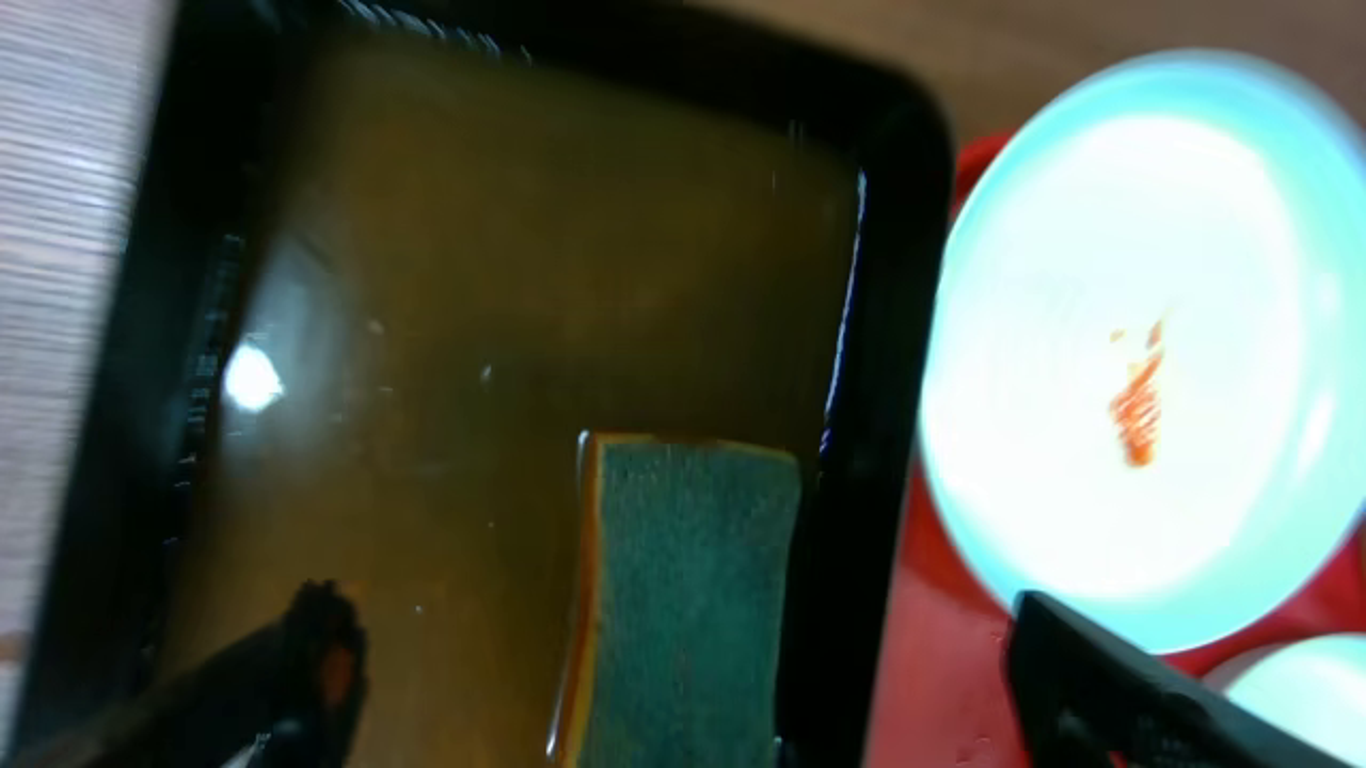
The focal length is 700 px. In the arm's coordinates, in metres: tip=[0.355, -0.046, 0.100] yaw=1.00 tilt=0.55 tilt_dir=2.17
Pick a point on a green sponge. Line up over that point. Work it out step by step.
Green sponge: at (690, 515)
Spot straight below the gripper: (605, 532)
Offset right in the image ≈ 0.022 m
Offset up in the image ≈ 0.005 m
Image right, in the arm's axes = (cos(yaw), sin(yaw)) = (cos(1.00), sin(1.00)) = (0.540, 0.841)
Image up, in the arm's axes = (-sin(yaw), cos(yaw)) = (-0.841, 0.540)
Move = offset right × image right + offset up × image up = 0.022 × (0.540, 0.841) + 0.005 × (-0.841, 0.540) = (0.008, 0.021) m
Target = tip + move = (0.355, -0.046) + (0.008, 0.021) = (0.363, -0.025) m
Length of the move = √(0.008² + 0.021²) = 0.022 m
Lined up before the move (within 0.02 m)? 0.022 ≥ 0.02, so no
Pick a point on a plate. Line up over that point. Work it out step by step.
Plate: at (1145, 419)
Spot straight below the gripper: (605, 532)
Offset right in the image ≈ 0.186 m
Offset up in the image ≈ 0.031 m
Image right, in the arm's axes = (cos(yaw), sin(yaw)) = (cos(1.00), sin(1.00)) = (0.540, 0.841)
Image up, in the arm's axes = (-sin(yaw), cos(yaw)) = (-0.841, 0.540)
Move = offset right × image right + offset up × image up = 0.186 × (0.540, 0.841) + 0.031 × (-0.841, 0.540) = (0.074, 0.173) m
Target = tip + move = (0.355, -0.046) + (0.074, 0.173) = (0.429, 0.127) m
Length of the move = √(0.074² + 0.173²) = 0.188 m
Lined up before the move (within 0.02 m)? 0.188 ≥ 0.02, so no
